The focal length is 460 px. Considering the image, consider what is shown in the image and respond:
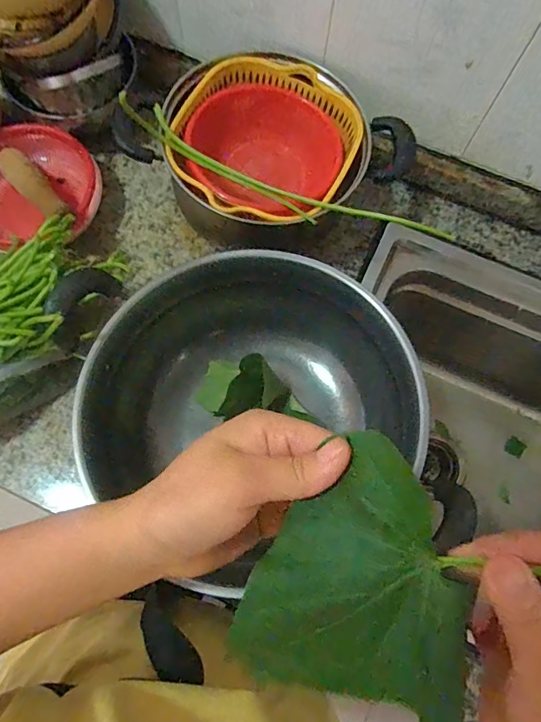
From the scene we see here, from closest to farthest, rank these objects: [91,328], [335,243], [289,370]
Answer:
[91,328] → [289,370] → [335,243]

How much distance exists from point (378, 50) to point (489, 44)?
11.7 centimetres

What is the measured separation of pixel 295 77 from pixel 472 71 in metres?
0.196

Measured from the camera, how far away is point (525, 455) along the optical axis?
786mm

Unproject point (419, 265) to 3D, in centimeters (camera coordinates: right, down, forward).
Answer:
(20.1, -12.8, 63.0)

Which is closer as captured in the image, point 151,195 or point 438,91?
point 438,91

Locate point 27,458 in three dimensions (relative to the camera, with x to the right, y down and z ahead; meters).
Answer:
(-0.288, 0.116, 0.529)

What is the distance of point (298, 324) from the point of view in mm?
535

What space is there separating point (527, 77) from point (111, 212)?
1.671ft

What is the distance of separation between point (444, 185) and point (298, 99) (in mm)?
227

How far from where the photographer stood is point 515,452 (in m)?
0.791

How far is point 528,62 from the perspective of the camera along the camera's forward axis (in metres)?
0.485

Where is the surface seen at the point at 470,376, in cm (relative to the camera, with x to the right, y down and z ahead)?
(36.4, 2.9, 83.9)

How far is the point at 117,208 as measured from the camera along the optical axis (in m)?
0.631

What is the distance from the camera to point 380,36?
1.719ft

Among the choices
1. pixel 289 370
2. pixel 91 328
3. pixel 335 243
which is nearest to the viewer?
pixel 91 328

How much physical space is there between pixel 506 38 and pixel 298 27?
0.747 feet

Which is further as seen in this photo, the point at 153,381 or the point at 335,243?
the point at 335,243

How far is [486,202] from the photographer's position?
0.641 metres

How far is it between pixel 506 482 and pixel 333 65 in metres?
0.682

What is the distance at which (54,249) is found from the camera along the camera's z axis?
0.498 meters

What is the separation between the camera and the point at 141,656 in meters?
0.348

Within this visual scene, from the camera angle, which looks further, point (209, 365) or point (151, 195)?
point (151, 195)
